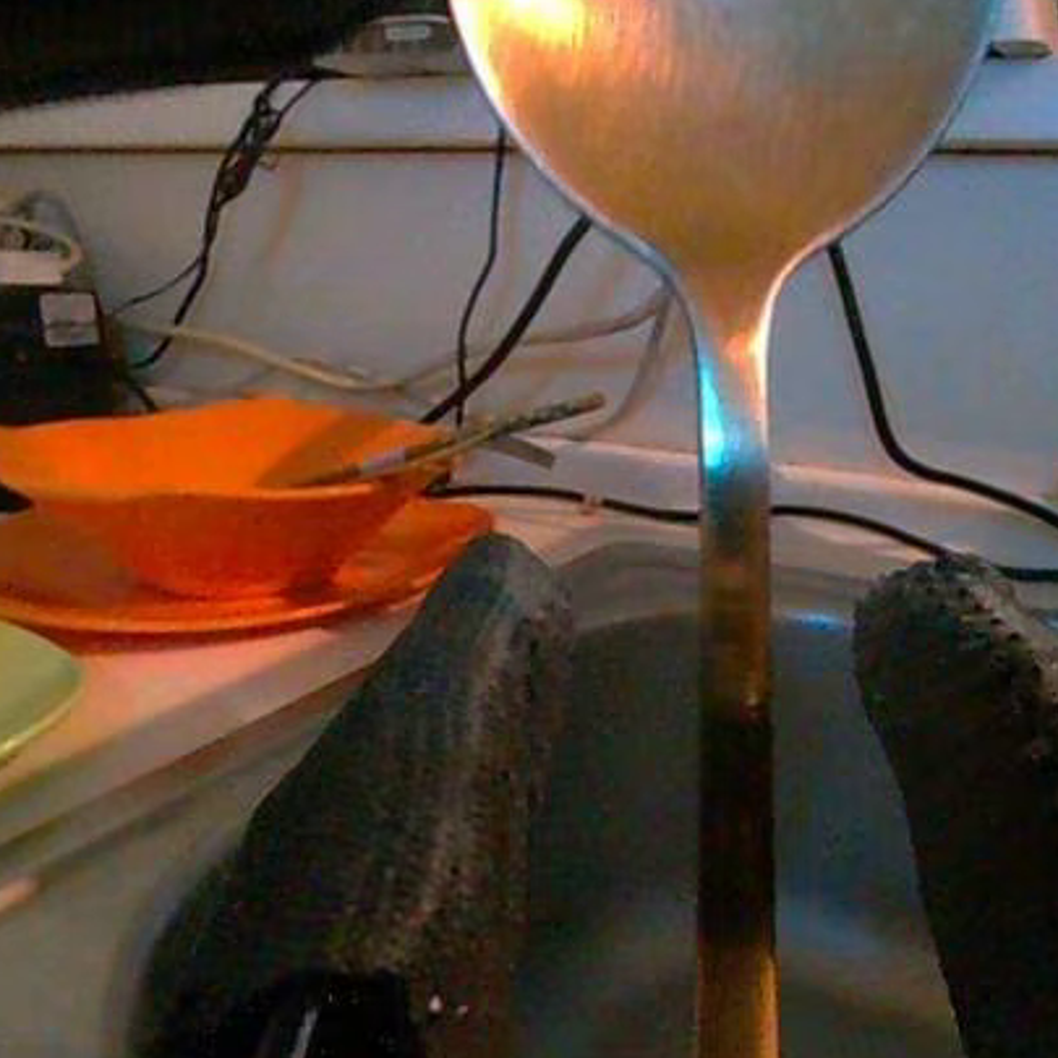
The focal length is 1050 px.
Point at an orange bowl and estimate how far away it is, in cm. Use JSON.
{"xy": [246, 448], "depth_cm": 49.3}
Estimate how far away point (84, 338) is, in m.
0.651
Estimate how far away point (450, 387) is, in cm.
58.5
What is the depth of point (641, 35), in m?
0.122
